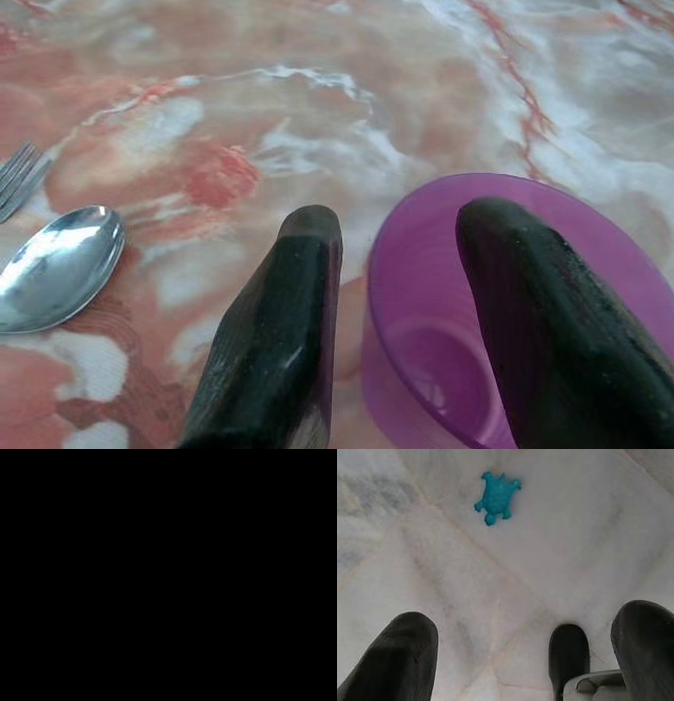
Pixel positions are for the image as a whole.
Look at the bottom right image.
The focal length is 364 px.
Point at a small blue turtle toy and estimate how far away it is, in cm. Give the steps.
Position in the image: (496, 497)
Edge pixels: (490, 525), (503, 473)
Span in the image = √((503 - 490)² + (525 - 473)²) = 54 px
True span ≈ 9.3 cm
Depth = focal length · true span / span in the image = 364 · 9.3 / 54 = 62.7 cm
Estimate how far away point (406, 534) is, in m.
0.659
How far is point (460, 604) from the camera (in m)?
0.654
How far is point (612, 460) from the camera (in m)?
0.627
